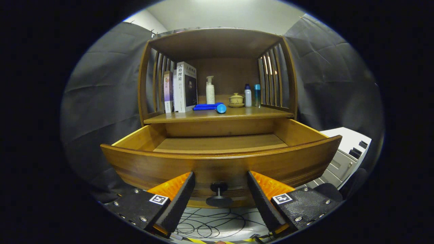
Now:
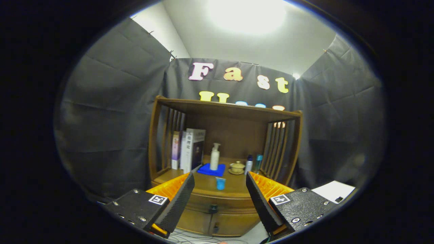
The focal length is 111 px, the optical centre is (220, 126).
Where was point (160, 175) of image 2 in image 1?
[153, 117]
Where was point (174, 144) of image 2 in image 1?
[166, 83]
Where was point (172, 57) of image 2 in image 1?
[153, 34]
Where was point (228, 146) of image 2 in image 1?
[222, 83]
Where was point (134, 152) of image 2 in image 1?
[129, 121]
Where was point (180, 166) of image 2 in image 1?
[174, 108]
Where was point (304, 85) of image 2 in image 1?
[288, 40]
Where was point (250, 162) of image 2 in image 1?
[248, 91]
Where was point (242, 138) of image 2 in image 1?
[235, 74]
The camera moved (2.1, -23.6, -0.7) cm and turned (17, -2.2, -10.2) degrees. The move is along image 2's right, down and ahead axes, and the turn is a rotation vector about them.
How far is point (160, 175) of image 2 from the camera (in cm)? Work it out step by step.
In image 1: (153, 117)
Lens distortion: too large to triangulate
Depth ~ 42.0 cm
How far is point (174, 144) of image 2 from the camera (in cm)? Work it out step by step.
In image 1: (166, 83)
Lens distortion: too large to triangulate
Depth ~ 52.5 cm
